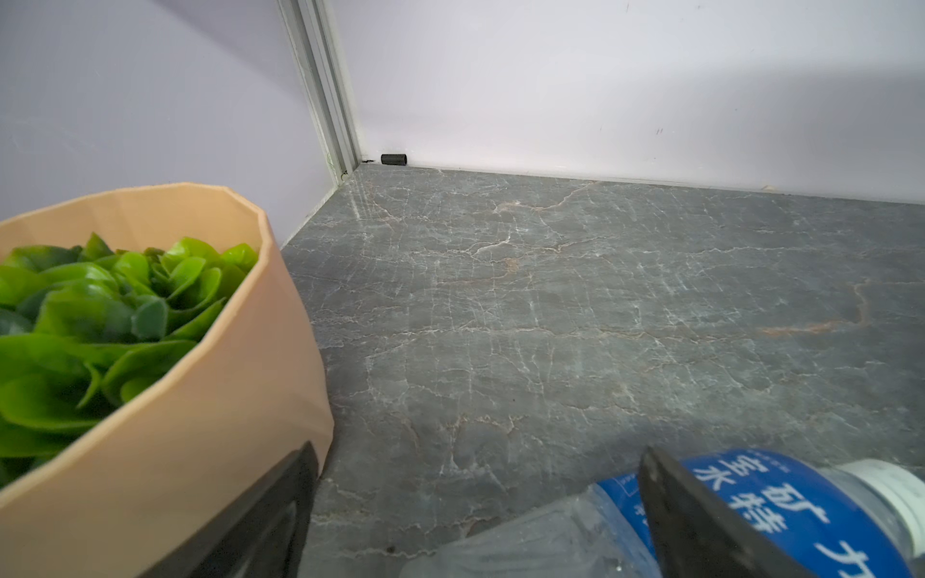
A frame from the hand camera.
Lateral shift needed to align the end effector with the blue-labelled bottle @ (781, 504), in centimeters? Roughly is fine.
right: 11
